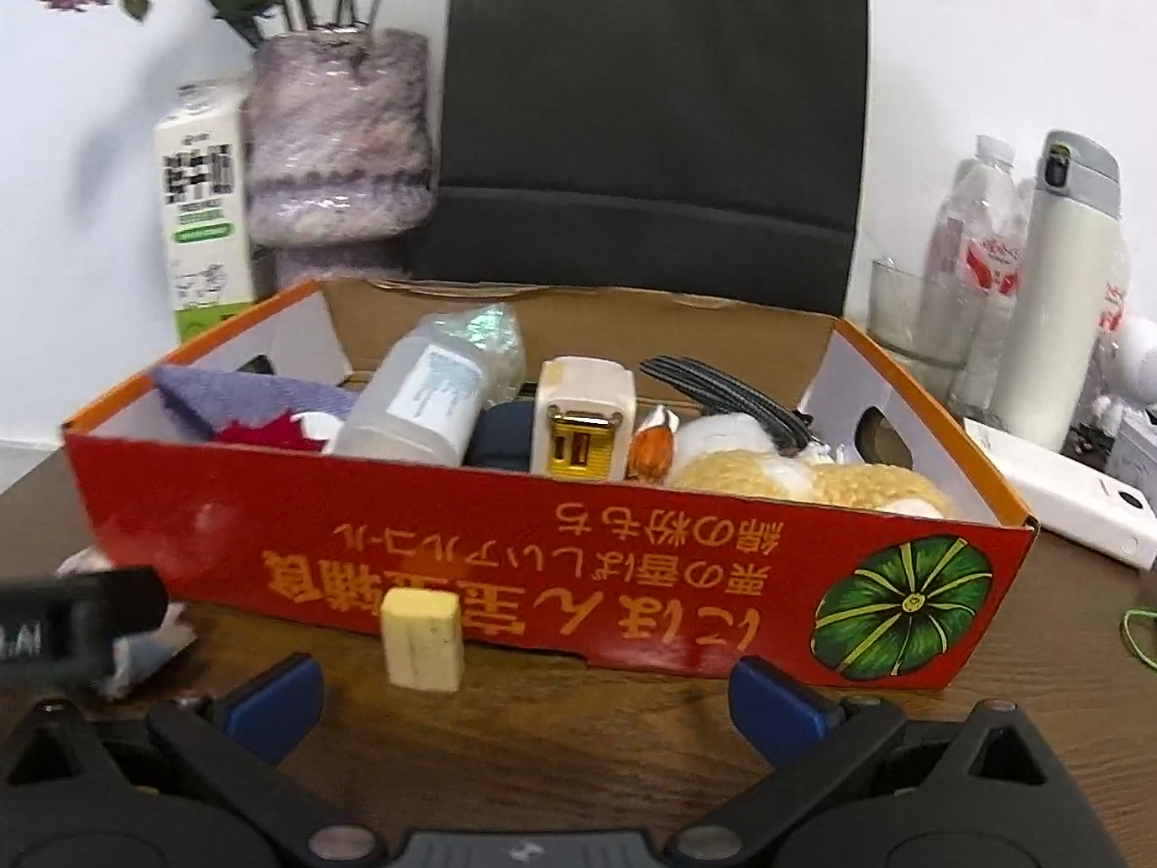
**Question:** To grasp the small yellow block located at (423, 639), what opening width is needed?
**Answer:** 2.4 cm.

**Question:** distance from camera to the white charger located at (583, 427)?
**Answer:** 20.9 cm.

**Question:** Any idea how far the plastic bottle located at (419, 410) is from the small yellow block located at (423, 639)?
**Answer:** 7.5 cm.

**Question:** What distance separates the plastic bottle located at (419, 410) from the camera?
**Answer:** 20.1 cm.

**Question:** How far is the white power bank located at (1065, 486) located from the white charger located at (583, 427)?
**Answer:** 29.5 cm.

